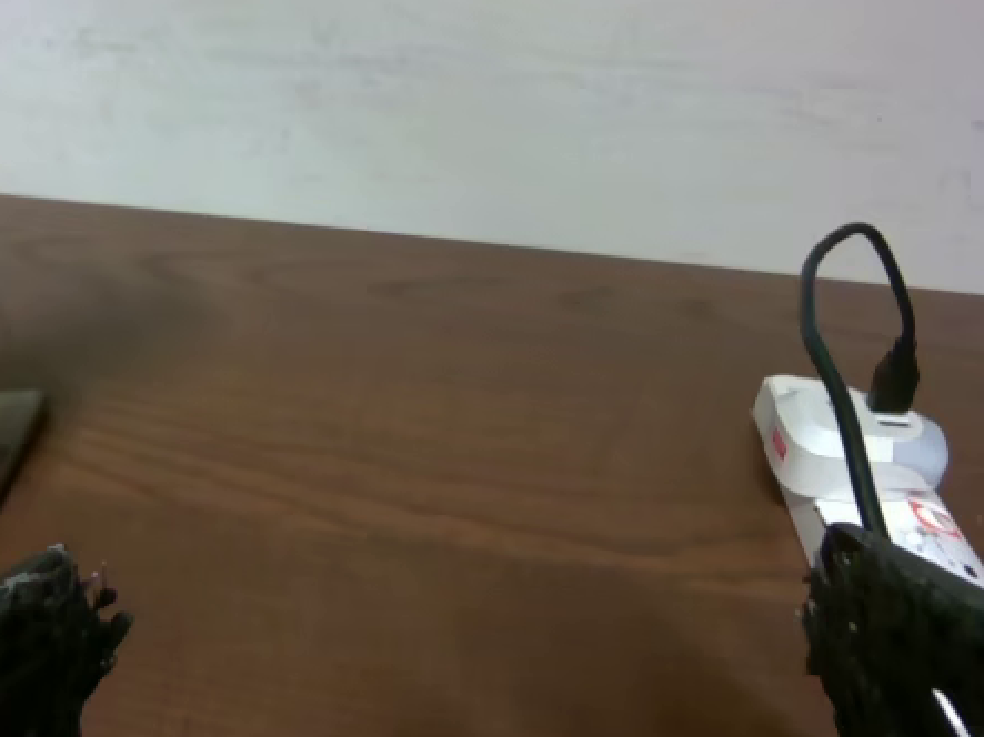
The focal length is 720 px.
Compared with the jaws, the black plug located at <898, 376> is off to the right.
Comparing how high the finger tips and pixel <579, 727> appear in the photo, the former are higher.
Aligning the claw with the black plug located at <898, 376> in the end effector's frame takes 0.21 m to the right and 0.08 m down.
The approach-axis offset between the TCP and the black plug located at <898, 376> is 0.22 m.
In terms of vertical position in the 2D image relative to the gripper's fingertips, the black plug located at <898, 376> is further up.
